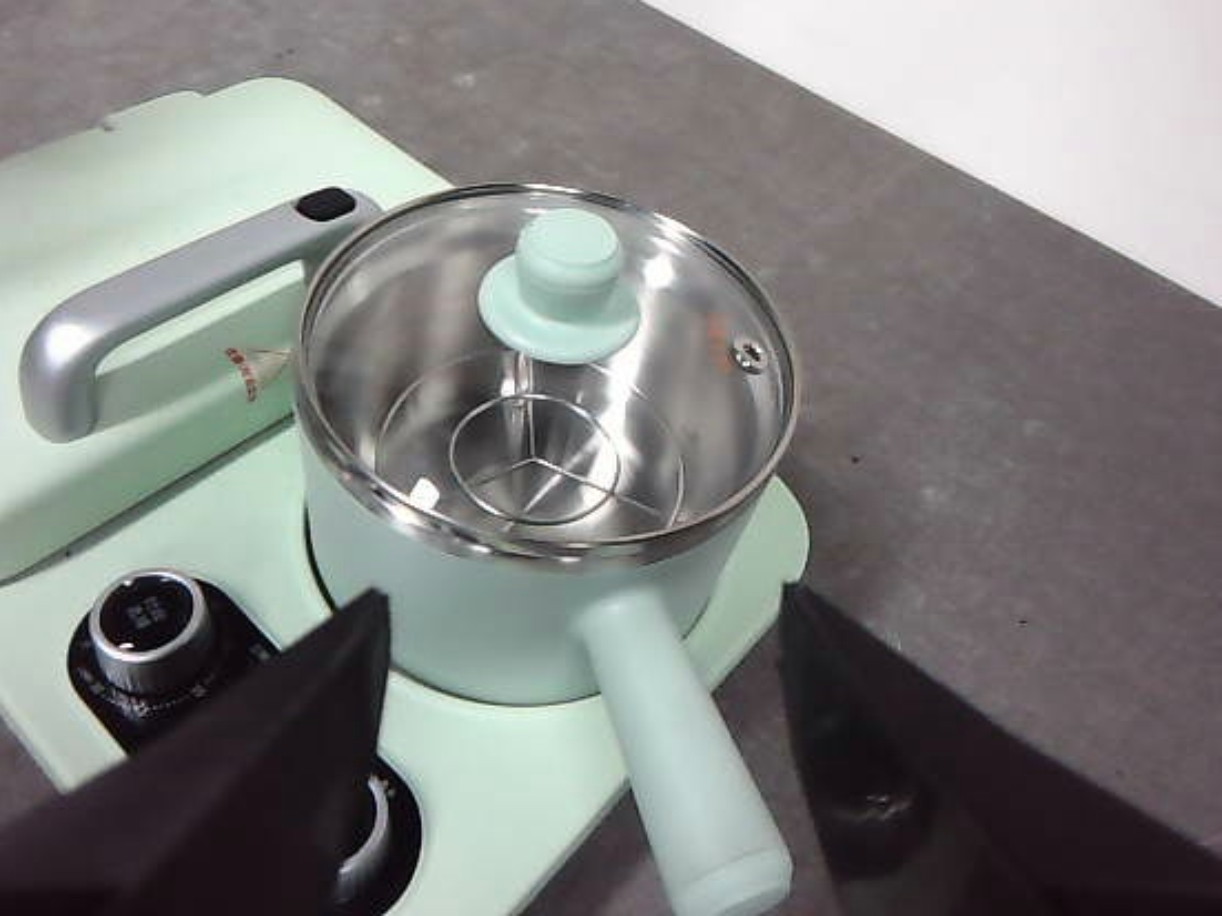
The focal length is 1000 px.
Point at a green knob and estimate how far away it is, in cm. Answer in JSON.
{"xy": [553, 300], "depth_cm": 28.4}
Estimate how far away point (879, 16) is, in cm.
70.1
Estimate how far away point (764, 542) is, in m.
0.388
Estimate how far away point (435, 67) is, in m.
0.694
